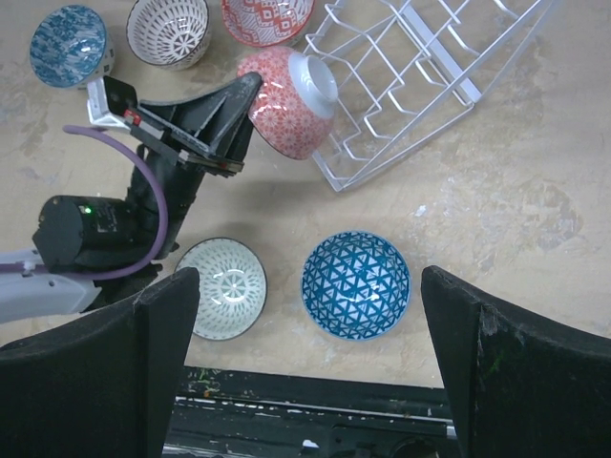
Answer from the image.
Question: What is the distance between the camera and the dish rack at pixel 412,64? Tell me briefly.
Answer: It's 19 inches away.

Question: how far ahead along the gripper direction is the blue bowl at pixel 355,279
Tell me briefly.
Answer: 6 inches forward.

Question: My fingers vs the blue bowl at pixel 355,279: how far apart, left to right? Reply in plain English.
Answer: Roughly 2 inches to the right for the blue bowl at pixel 355,279.

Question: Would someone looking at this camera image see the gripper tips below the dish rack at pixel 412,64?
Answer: Yes.

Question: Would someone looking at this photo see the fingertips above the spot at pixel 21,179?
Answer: No.

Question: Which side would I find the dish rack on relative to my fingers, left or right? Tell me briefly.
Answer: Going by the photo, right.

